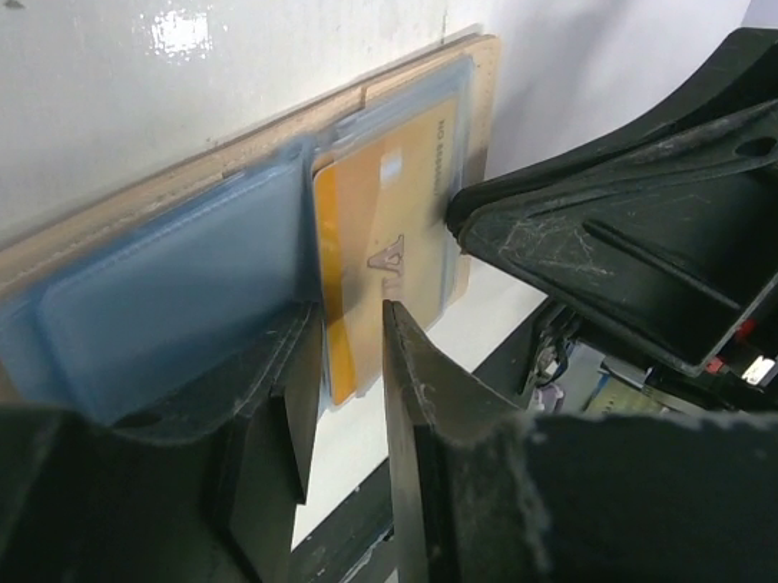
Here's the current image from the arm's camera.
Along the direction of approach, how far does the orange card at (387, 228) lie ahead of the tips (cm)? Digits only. 2.2
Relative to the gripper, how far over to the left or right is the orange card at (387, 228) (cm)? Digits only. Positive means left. -1.0
